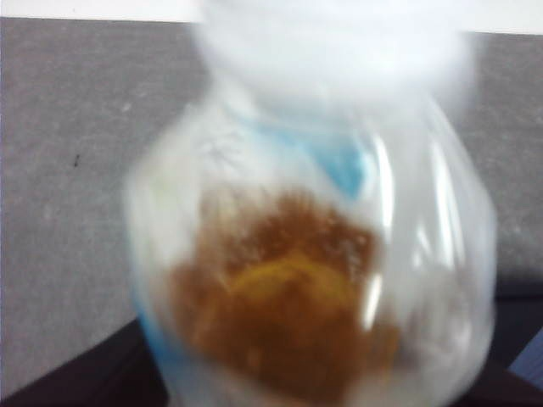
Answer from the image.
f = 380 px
What left-right shift would put the TCP in line with the bottle in inches? Round it. right: 1 inch
Approach-axis distance from fingertips to the bottle, please. [inches] Round it. about 8 inches
